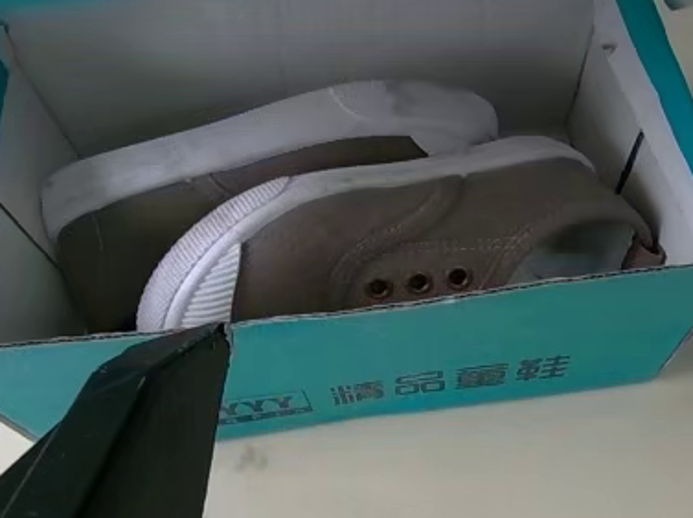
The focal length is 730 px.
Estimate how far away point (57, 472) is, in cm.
6.5
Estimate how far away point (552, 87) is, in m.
0.287
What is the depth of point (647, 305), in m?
0.197
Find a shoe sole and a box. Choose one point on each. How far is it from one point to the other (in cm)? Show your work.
Shoe sole: pixel (442, 118), depth ≈ 25.3 cm
Box: pixel (589, 78), depth ≈ 27.0 cm
Difference in the image plane ≈ 5.9 cm
Depth difference = 27.0 - 25.3 = 1.7 cm
Straight-line distance = sqrt(difference in the image plane^2 + depth difference^2) = sqrt(5.9^2 + 1.7^2) = 6.1 cm
